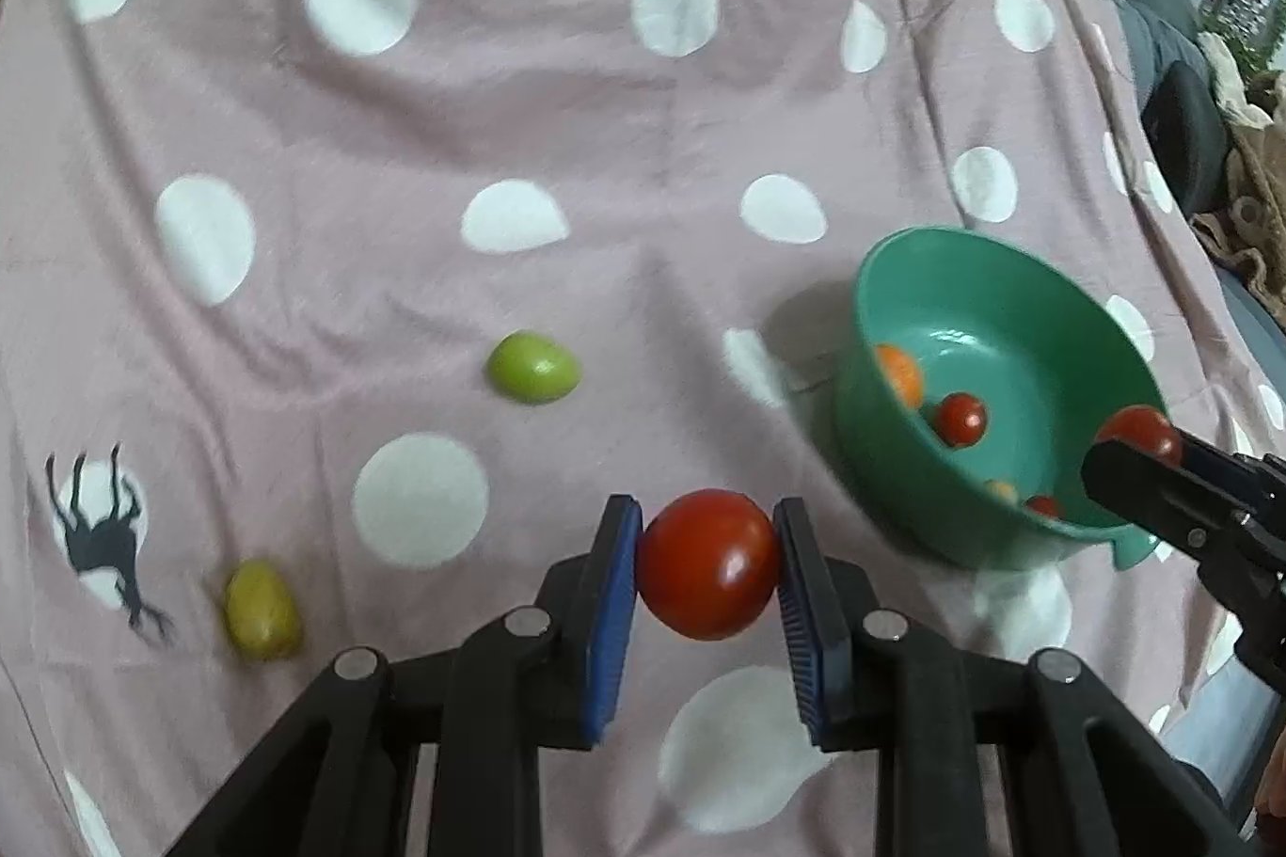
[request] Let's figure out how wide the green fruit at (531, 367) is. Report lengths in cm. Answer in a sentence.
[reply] The green fruit at (531, 367) has a width of 4.3 cm.
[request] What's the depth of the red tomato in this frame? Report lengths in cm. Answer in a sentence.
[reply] Relative to the camera, the red tomato sits at a depth of 9.9 cm.
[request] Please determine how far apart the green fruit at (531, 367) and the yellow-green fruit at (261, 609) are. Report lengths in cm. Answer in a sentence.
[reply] The distance of the green fruit at (531, 367) from the yellow-green fruit at (261, 609) is about 17.0 cm.
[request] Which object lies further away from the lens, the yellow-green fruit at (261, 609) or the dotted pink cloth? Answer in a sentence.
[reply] From the camera's viewpoint, the farther of the yellow-green fruit at (261, 609) and the dotted pink cloth is the dotted pink cloth.
